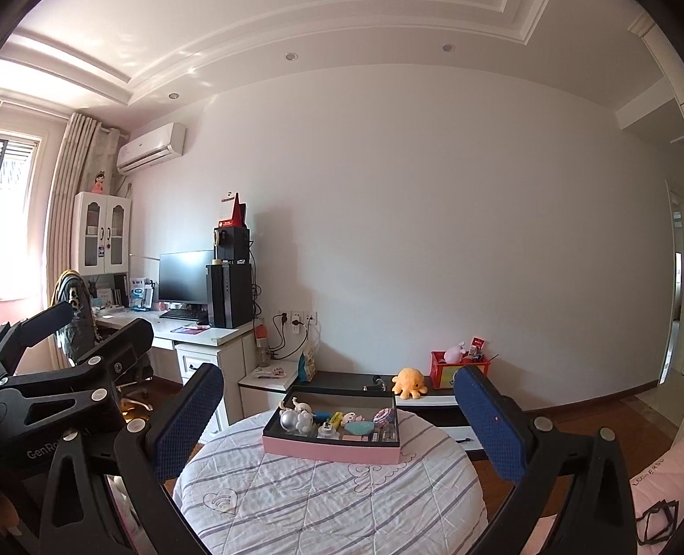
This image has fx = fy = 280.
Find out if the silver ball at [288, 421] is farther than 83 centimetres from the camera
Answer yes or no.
no

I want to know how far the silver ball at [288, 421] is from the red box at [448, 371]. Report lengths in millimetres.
1155 millimetres

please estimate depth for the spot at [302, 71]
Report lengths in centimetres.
168.8 centimetres

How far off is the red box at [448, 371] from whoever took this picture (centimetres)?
140.7 centimetres

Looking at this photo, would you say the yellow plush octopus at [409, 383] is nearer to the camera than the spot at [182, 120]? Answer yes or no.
yes

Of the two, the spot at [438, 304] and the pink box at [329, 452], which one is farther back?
the spot at [438, 304]

